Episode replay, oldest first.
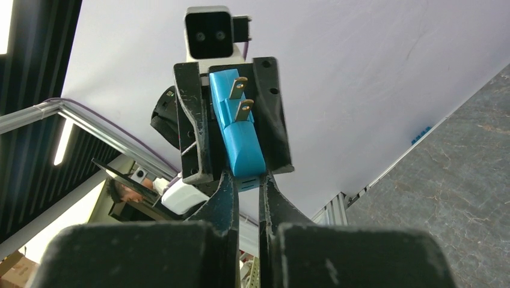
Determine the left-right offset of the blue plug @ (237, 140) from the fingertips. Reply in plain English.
For the blue plug @ (237, 140): 0.6 cm left.
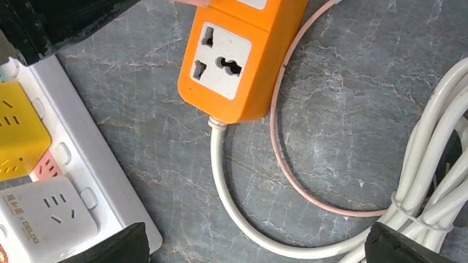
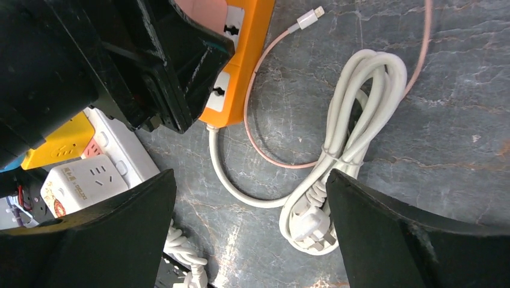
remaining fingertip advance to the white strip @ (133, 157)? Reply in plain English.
9.5 cm or so.
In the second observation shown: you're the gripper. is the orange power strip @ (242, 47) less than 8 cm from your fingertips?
no
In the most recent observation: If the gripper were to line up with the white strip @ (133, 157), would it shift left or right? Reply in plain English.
I'd say left.
